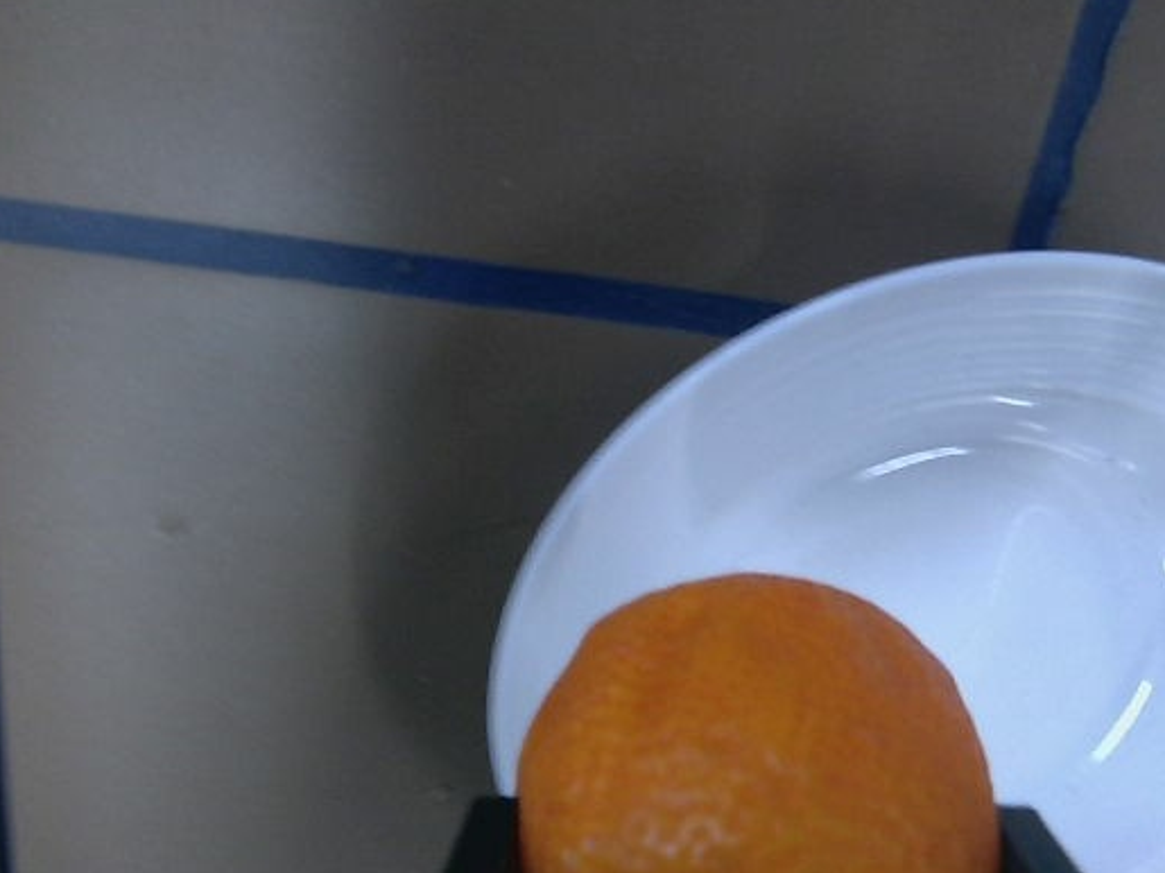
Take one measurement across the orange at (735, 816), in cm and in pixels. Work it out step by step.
Real size ≈ 6.5 cm
Opposite edges: (521, 816), (994, 816)
Size in the image = 994 − 521 = 473 px
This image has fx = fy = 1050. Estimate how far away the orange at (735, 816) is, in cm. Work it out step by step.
Depth = focal length × real size / size in the image = 1050 × 6.5 / 473 = 14.4 cm
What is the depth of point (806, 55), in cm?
22.9
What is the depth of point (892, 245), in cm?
24.6
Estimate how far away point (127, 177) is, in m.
0.235
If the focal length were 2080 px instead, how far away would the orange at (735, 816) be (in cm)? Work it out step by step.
Depth = focal length × real size / size in the image = 2080 × 6.5 / 473 = 28.6 cm
